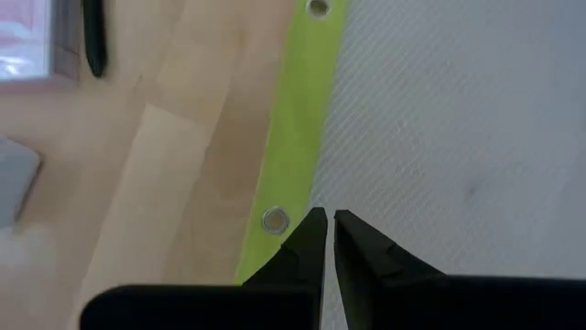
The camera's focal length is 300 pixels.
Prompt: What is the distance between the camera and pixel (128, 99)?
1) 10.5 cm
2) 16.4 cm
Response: 2) 16.4 cm

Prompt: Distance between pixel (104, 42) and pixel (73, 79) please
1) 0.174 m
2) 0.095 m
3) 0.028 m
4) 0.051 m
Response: 3) 0.028 m

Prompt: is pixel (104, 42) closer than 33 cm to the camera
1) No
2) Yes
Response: 2) Yes

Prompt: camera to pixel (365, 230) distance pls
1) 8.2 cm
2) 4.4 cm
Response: 1) 8.2 cm

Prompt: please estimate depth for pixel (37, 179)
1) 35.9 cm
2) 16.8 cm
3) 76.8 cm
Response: 2) 16.8 cm

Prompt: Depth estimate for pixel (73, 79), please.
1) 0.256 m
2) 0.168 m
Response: 2) 0.168 m

